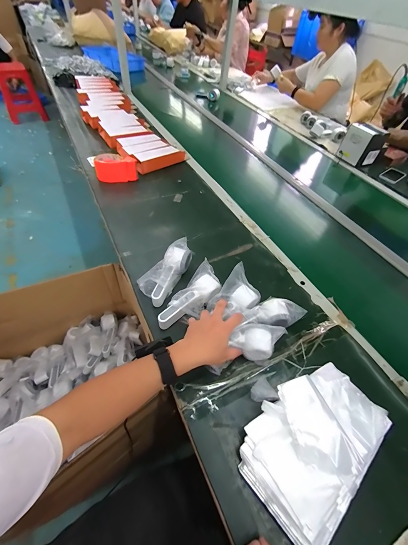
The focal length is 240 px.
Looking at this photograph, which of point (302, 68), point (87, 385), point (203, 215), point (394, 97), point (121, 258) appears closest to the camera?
point (87, 385)

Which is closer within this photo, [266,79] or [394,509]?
[394,509]

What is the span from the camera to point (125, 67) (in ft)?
4.584

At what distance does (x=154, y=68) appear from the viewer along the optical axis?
214.5 centimetres

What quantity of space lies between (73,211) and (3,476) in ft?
6.516

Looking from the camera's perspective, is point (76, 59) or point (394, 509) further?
point (76, 59)

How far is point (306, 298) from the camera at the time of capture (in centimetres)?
62.4

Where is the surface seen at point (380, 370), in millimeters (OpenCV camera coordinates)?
(374, 208, 518)

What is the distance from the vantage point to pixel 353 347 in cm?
53.3

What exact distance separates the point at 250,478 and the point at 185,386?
0.173m

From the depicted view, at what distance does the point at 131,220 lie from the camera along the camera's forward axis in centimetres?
78.0

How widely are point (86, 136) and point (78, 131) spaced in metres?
0.050

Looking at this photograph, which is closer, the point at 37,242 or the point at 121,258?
the point at 121,258

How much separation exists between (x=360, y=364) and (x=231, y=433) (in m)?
0.307

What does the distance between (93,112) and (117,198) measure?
2.052ft

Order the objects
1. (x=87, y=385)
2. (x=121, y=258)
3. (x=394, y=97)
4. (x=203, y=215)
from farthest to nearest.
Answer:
(x=394, y=97) > (x=203, y=215) > (x=121, y=258) > (x=87, y=385)

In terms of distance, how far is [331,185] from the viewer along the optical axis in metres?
1.255

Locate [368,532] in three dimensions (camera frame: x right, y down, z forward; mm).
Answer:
(250, 394, 371)

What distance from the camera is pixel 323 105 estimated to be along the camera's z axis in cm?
153.5

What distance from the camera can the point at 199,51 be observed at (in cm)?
217.3

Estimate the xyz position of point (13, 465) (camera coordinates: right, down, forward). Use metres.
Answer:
(-0.200, 0.202, 0.257)

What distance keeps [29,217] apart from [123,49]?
4.121 ft

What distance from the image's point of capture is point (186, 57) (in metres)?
2.223
